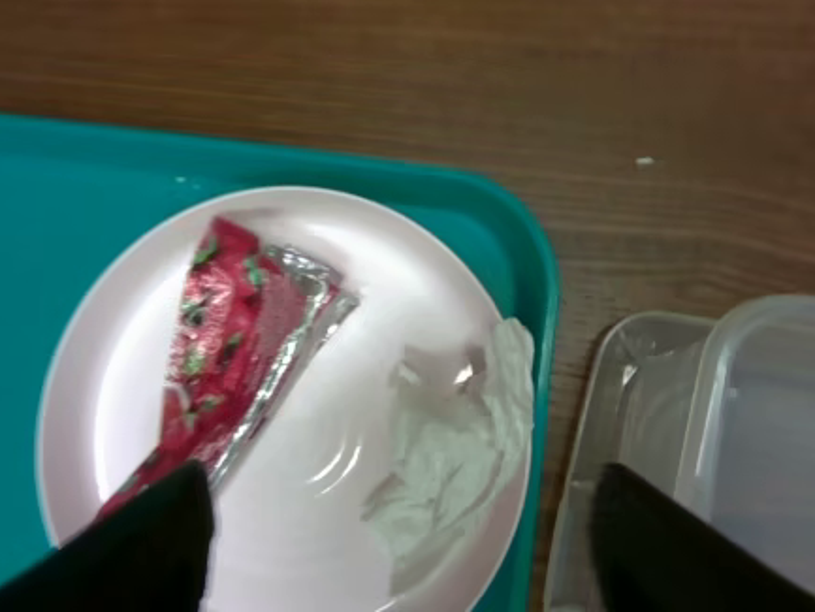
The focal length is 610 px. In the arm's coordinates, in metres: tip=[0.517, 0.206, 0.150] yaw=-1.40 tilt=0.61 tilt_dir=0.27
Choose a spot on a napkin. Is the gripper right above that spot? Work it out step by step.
Napkin: at (465, 422)
Going straight down, the gripper lands at: (425, 426)
Gap right in the image ≈ 0.015 m
Gap up in the image ≈ 0.003 m
Image right, in the arm's axes = (cos(yaw), sin(yaw)) = (cos(-1.40), sin(-1.40)) = (0.170, -0.985)
Image up, in the arm's axes = (-sin(yaw), cos(yaw)) = (0.985, 0.170)
Move = gap right × image right + gap up × image up = 0.015 × (0.170, -0.985) + 0.003 × (0.985, 0.170) = (0.006, -0.014) m
Goal = tip + move = (0.517, 0.206) + (0.006, -0.014) = (0.523, 0.192) m
Length of the move = √(0.006² + (-0.014)²) = 0.015 m
Lined up (within 0.02 m)? 0.015 < 0.02, so yes
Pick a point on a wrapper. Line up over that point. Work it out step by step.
Wrapper: at (264, 304)
Going straight down, the gripper lands at: (425, 426)
Gap right in the image ≈ -0.060 m
Gap up in the image ≈ 0.046 m
Image right, in the arm's axes = (cos(yaw), sin(yaw)) = (cos(-1.40), sin(-1.40)) = (0.170, -0.985)
Image up, in the arm's axes = (-sin(yaw), cos(yaw)) = (0.985, 0.170)
Move = gap right × image right + gap up × image up = -0.060 × (0.170, -0.985) + 0.046 × (0.985, 0.170) = (0.035, 0.067) m
Goal = tip + move = (0.517, 0.206) + (0.035, 0.067) = (0.552, 0.273) m
Length of the move = √(0.035² + 0.067²) = 0.076 m
Lined up before moving (within 0.02 m)? 0.076 ≥ 0.02, so no
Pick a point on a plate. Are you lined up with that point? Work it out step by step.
Plate: at (298, 556)
Going straight down, the gripper lands at: (425, 426)
Gap right in the image ≈ -0.049 m
Gap up in the image ≈ -0.048 m
Image right, in the arm's axes = (cos(yaw), sin(yaw)) = (cos(-1.40), sin(-1.40)) = (0.170, -0.985)
Image up, in the arm's axes = (-sin(yaw), cos(yaw)) = (0.985, 0.170)
Move = gap right × image right + gap up × image up = -0.049 × (0.170, -0.985) + (-0.048) × (0.985, 0.170) = (-0.056, 0.040) m
Goal = tip + move = (0.517, 0.206) + (-0.056, 0.040) = (0.461, 0.246) m
Length of the move = √((-0.056)² + 0.040²) = 0.069 m
Lined up (within 0.02 m)? 0.069 ≥ 0.02, so no
